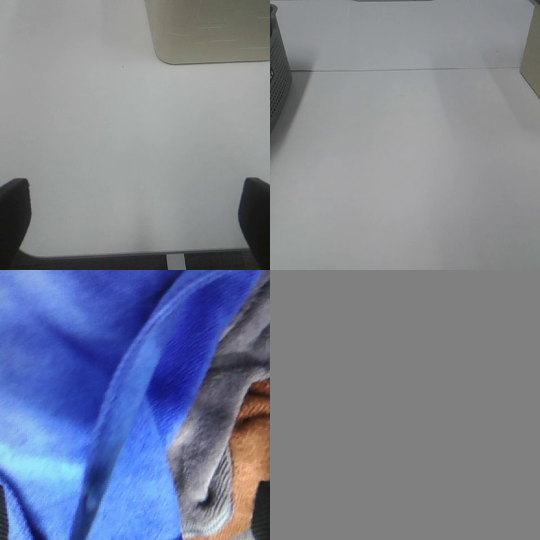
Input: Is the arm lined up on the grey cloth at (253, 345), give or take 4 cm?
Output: no
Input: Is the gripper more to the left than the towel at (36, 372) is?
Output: no
